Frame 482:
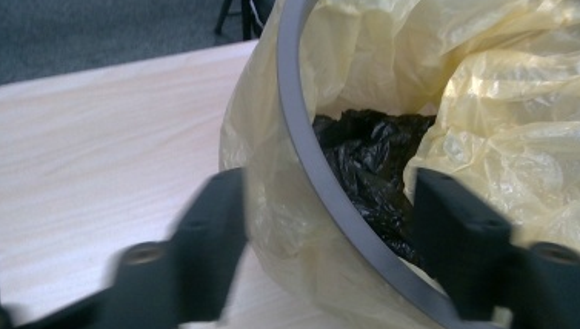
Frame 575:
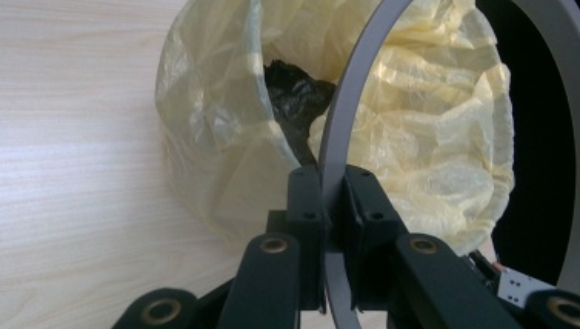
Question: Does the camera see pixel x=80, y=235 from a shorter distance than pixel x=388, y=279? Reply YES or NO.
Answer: NO

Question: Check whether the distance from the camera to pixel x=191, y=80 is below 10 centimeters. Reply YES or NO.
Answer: NO

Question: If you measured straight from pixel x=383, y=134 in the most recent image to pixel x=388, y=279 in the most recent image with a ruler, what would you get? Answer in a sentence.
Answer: The actual distance between pixel x=383, y=134 in the most recent image and pixel x=388, y=279 in the most recent image is close to 17.7 centimeters.

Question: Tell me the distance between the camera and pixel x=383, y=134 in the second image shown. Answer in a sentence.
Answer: Seen from the camera, pixel x=383, y=134 in the second image shown lies at a depth of 24.1 centimeters.

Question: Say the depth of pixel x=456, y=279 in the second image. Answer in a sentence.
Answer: The z-distance from the camera to pixel x=456, y=279 in the second image is 5.9 centimeters.

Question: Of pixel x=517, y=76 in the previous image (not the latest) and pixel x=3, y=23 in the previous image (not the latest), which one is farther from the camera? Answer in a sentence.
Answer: Of pixel x=3, y=23 in the previous image (not the latest) and pixel x=517, y=76 in the previous image (not the latest), the one with the larger depth is pixel x=3, y=23 in the previous image (not the latest).

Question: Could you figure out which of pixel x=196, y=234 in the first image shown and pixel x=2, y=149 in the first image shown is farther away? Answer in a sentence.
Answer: In terms of distance to the camera, between pixel x=196, y=234 in the first image shown and pixel x=2, y=149 in the first image shown the larger belongs to pixel x=2, y=149 in the first image shown.

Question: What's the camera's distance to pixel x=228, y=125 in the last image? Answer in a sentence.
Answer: Relative to the camera, pixel x=228, y=125 in the last image sits at a depth of 14.9 centimeters.

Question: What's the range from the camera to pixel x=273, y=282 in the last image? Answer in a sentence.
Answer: Judging by eye, pixel x=273, y=282 in the last image is 6.1 centimeters from the camera.

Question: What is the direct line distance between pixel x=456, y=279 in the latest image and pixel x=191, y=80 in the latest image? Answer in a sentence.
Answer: Measured in 3D, the distance from pixel x=456, y=279 in the latest image to pixel x=191, y=80 in the latest image is 15.1 centimeters.

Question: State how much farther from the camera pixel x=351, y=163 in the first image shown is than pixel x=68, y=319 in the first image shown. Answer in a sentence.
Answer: The range offset of pixel x=351, y=163 in the first image shown beyond pixel x=68, y=319 in the first image shown is 17.6 centimeters.

